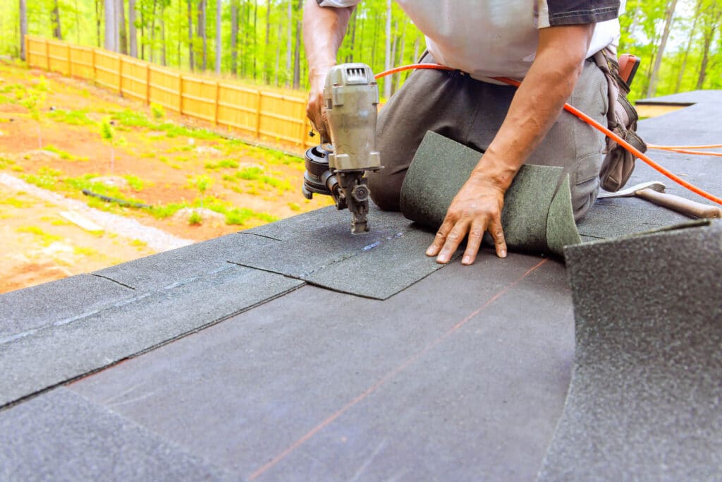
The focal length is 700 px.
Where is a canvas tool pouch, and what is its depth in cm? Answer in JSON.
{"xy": [618, 125], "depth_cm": 129.7}
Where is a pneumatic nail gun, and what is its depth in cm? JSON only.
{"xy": [346, 143], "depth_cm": 107.8}
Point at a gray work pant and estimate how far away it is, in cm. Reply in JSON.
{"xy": [479, 128], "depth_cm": 123.4}
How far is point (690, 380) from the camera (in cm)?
65.5
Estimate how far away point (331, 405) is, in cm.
69.4
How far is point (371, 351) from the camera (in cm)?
77.5
